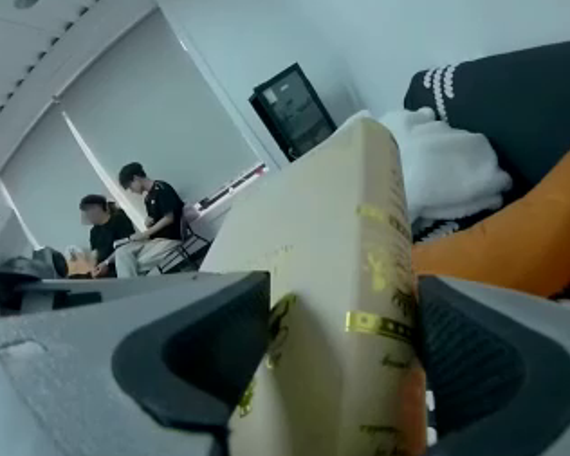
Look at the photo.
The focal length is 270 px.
the spot at (237, 278) depth: 9.7 cm
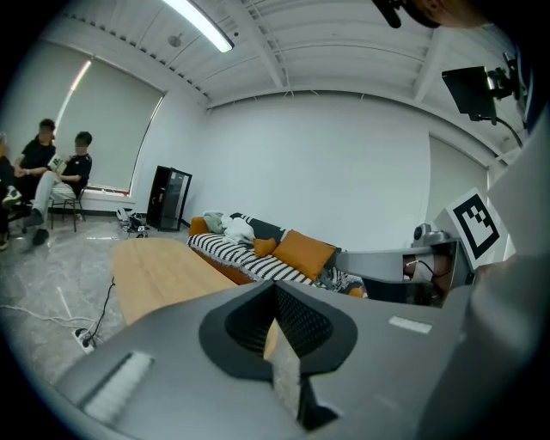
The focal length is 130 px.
the spot at (339, 140) depth: 134.6 cm
